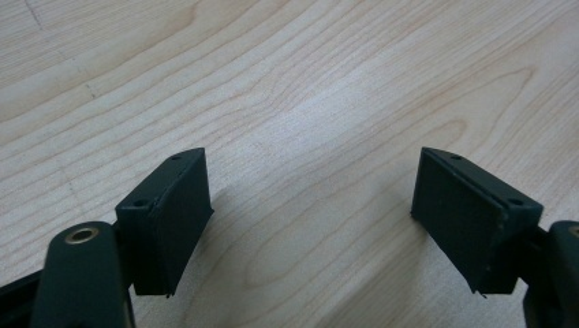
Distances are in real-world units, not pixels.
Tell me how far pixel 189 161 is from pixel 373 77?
9.0cm

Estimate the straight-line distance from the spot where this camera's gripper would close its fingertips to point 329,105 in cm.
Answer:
3.4

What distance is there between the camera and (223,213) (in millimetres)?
103

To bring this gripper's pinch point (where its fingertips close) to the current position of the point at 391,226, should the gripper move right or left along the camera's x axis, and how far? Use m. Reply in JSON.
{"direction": "right", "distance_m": 0.025}

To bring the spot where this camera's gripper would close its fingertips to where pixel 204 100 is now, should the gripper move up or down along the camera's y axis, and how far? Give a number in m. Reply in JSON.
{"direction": "up", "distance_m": 0.033}

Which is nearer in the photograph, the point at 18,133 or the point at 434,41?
the point at 18,133

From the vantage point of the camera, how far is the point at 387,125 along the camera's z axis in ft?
0.393

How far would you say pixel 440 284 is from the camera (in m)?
0.092

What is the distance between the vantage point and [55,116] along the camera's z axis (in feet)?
0.398

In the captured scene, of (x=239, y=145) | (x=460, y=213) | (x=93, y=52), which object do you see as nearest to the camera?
(x=460, y=213)

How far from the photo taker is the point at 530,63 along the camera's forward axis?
0.135 m

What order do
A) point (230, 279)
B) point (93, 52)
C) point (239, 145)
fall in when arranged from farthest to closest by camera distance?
point (93, 52) → point (239, 145) → point (230, 279)

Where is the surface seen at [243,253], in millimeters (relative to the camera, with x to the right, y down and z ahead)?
(-15, 30, 97)

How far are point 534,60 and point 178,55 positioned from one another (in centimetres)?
16.5

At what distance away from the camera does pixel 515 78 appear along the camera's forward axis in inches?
5.16

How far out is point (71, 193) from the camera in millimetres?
106

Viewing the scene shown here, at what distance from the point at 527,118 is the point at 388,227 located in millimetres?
79

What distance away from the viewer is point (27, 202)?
105 millimetres

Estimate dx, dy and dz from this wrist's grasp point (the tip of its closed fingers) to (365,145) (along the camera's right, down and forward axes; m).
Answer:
(0.019, -0.014, 0.003)

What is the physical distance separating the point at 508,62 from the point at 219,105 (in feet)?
0.437

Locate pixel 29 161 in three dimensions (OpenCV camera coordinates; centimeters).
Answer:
(-9.9, -0.1, 11.2)

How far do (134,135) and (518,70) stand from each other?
0.557 feet

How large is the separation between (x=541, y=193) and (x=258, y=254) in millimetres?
104

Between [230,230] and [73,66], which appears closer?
[230,230]

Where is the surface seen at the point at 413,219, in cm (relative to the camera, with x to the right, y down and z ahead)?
(4.3, 1.9, 10.2)

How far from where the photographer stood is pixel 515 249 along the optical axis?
60 millimetres

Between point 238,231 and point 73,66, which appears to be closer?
point 238,231
